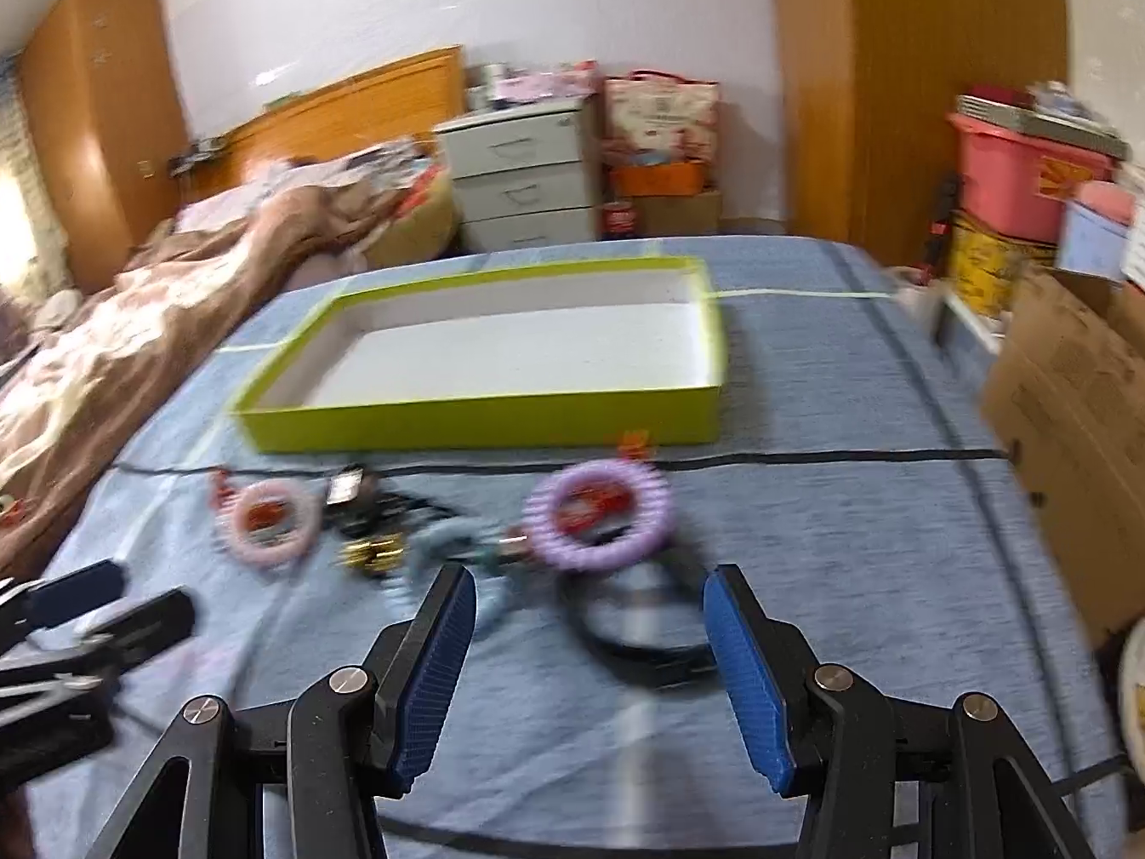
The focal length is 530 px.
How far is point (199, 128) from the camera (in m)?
1.595
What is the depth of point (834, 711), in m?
0.066
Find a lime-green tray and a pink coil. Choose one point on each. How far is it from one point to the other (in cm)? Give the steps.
Lime-green tray: pixel (591, 349), depth ≈ 31.6 cm
Pink coil: pixel (648, 529), depth ≈ 18.2 cm
Offset across the image ≈ 9.0 cm
Depth offset = 31.6 − 18.2 = 13.4 cm
Distance = √(offset across the image² + depth offset²) = √(9.0² + 13.4²) = 16.1 cm
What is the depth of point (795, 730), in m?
0.066
